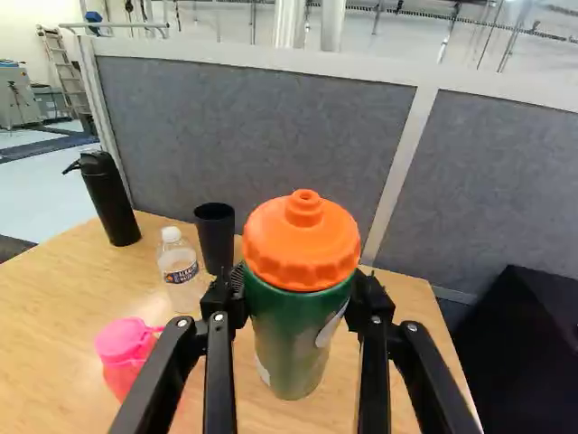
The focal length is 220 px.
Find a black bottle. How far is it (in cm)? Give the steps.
Position in the image: (111, 202)
Opposite edges: (80, 155), (138, 240)
Apparent span = sqrt((138 - 80)^2 + (240 - 155)^2) = 103 px
True span ≈ 24.7 cm
Distance = focal length * true span / apparent span = 220 * 24.7 / 103 = 52.8 cm
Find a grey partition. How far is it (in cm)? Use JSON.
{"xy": [252, 136], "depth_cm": 57.0}
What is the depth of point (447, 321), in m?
0.721
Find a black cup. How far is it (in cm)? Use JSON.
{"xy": [215, 237], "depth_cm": 47.8}
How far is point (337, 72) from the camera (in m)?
0.460
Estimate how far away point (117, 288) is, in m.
0.477
